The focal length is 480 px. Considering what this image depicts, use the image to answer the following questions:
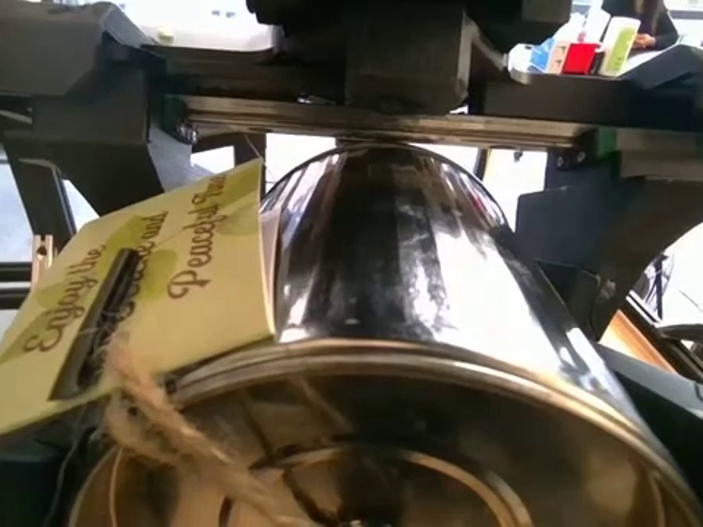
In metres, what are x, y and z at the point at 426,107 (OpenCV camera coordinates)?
(0.018, -0.038, 0.116)

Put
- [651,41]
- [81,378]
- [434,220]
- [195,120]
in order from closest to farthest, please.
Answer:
[81,378] < [434,220] < [195,120] < [651,41]

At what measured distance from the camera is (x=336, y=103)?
4.75 inches

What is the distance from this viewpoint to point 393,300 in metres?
0.070

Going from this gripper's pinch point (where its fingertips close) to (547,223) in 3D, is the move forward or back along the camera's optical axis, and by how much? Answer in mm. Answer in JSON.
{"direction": "forward", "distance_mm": 26}

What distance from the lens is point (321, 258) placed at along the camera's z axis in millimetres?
80

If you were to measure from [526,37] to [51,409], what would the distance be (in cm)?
11.7

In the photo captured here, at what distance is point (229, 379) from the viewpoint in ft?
0.200

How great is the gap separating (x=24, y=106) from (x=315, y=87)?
0.065 meters

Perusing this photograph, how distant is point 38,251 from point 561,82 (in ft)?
1.845

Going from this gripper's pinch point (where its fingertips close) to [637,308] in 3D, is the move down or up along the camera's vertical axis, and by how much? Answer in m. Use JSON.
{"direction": "down", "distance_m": 0.042}

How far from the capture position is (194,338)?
66 millimetres

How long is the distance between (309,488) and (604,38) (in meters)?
2.489

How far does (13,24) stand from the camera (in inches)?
3.57

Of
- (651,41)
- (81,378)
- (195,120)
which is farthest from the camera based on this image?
(651,41)

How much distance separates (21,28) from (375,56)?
7.2cm

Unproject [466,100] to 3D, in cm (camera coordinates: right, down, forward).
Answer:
(3.0, -4.3, 12.6)

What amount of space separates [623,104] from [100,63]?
0.404 ft

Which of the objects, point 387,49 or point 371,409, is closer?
point 371,409

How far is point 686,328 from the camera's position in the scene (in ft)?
1.972

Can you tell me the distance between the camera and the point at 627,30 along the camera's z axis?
203.1cm

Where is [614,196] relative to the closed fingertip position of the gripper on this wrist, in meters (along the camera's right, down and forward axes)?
(0.058, -0.034, 0.007)

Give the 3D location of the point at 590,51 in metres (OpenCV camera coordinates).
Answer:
(1.020, -0.903, 2.060)

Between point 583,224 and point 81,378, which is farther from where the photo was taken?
point 583,224

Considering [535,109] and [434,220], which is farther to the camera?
[535,109]

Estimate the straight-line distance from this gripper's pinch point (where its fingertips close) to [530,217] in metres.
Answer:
0.065

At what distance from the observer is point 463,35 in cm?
10.3
